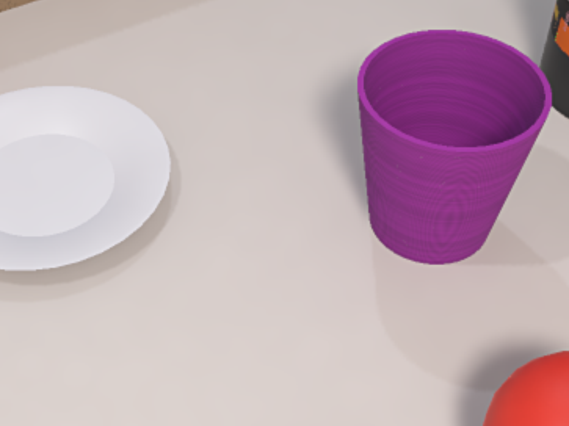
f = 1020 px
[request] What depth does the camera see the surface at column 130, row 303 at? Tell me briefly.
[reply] I'd say 52.0 cm.
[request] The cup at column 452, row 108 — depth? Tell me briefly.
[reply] Around 55.2 cm.
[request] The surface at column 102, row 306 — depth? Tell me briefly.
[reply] Estimated at 51.8 cm.
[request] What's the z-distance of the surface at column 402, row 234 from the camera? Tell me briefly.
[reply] 53.1 cm.
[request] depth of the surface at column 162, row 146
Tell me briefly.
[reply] 57.8 cm, roughly.
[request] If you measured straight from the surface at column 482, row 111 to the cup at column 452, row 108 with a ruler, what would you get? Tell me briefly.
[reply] Just about 1.6 cm.
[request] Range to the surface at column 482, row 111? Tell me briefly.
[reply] Maybe 54.5 cm.
